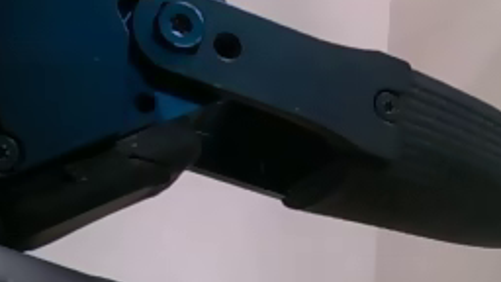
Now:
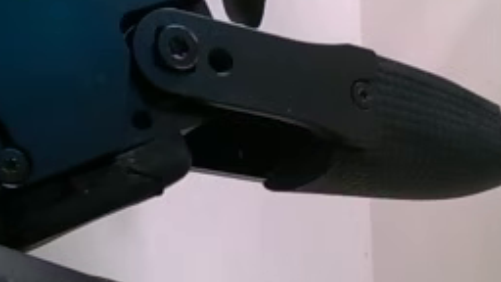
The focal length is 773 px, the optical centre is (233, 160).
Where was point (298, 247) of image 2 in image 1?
[298, 259]
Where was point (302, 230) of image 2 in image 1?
[304, 241]
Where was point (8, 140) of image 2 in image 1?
moved
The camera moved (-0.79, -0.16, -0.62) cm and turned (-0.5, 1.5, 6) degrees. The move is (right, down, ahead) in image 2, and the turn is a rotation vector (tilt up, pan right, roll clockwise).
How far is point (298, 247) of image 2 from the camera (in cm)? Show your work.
In image 1: (298, 259)
Lens distortion: small
Without the rotation = (298, 259) rotated by (0.5, -1.5, -6) degrees = (287, 246)
Parallax in x = 287 - 298 = -11 px
Pixels from centre = 287 - 233 = 54 px
Depth = (focal length * move right - pixels from centre * move ahead) / parallax = (773 * (-0.79) - 54 * (-0.62)) / (-11) = (-610.67 - (-33.48)) / (-11) = -577.19 / (-11) = 52.5 cm
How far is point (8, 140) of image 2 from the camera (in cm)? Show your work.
In image 1: it moved, so can't triangulate
Estimated depth ~ 8.5 cm
